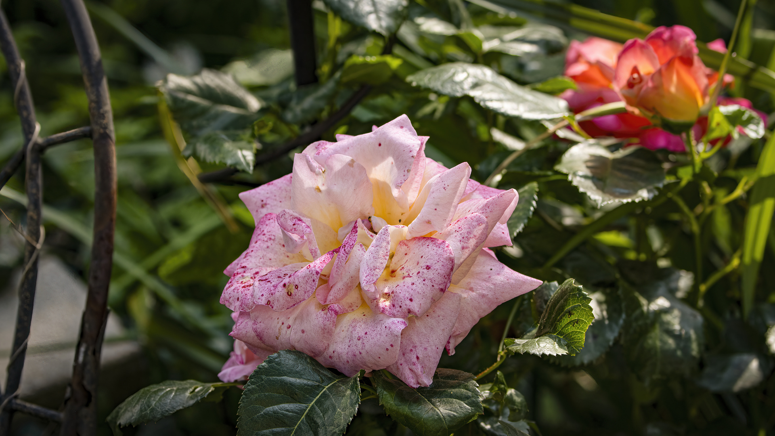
Determine whether the orange rose bud is wider than 7.1 cm.
a: Yes b: No
b
How much distance separates the camera from the speckled rose petal at [486, 292]?
a: 17.1 cm b: 33.8 cm
a
how long is the green leaf at [490, 90]
a: 8.7 cm b: 6.0 cm c: 4.2 cm
b
